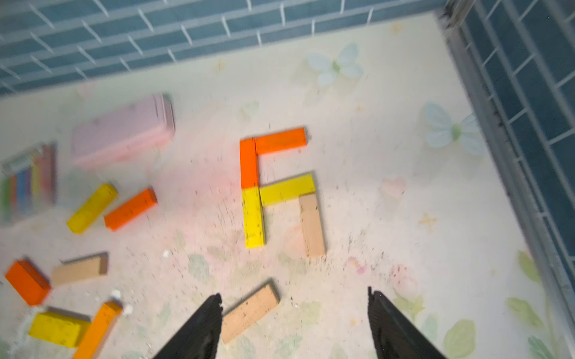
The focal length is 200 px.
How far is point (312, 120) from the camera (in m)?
0.382
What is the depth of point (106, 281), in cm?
34.1
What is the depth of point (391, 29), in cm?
42.0
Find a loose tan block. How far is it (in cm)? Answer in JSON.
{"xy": [249, 313], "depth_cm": 29.4}
